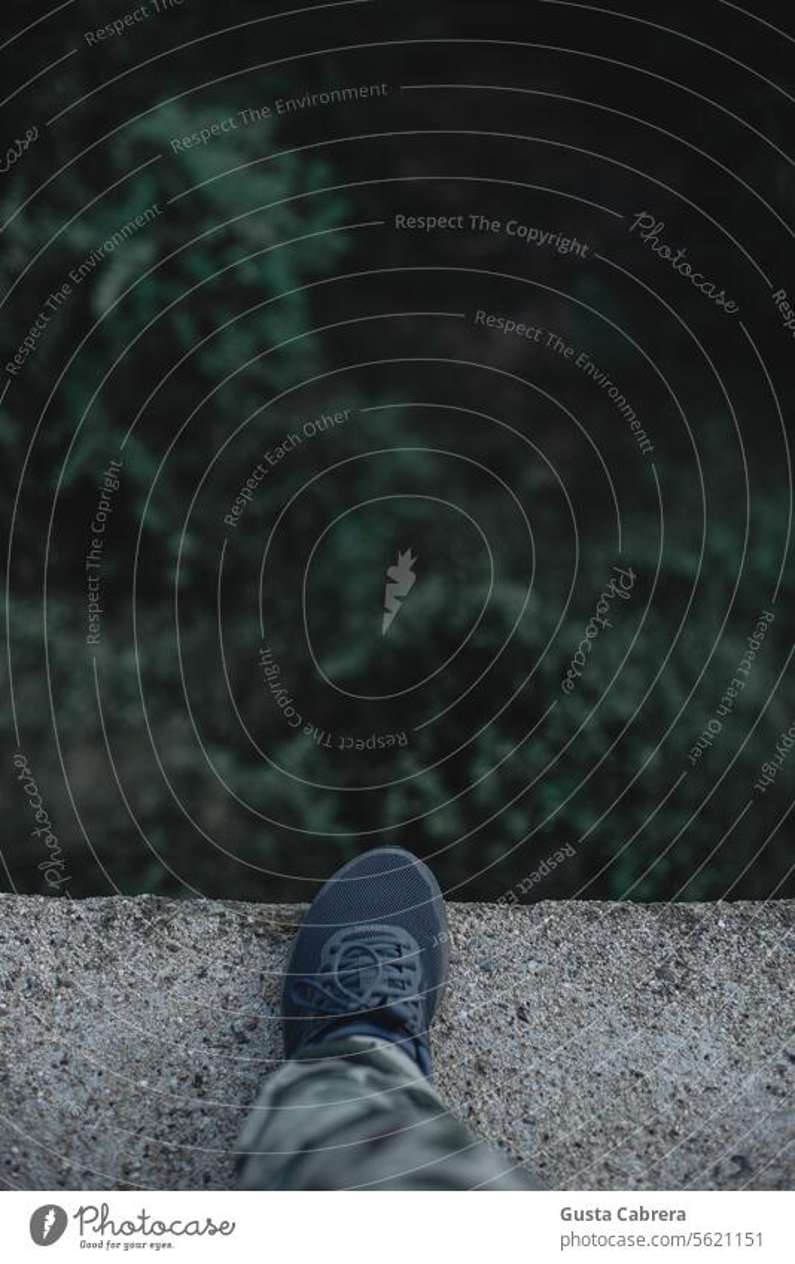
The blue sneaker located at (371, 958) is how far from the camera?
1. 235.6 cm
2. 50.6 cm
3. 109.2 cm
3. 109.2 cm
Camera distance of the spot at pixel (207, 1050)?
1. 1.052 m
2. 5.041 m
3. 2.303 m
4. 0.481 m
1. 1.052 m
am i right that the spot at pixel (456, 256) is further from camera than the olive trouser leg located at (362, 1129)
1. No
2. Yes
2. Yes
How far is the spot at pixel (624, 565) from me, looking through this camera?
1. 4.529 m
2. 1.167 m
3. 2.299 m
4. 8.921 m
2. 1.167 m
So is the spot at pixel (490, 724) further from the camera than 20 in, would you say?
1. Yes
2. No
1. Yes
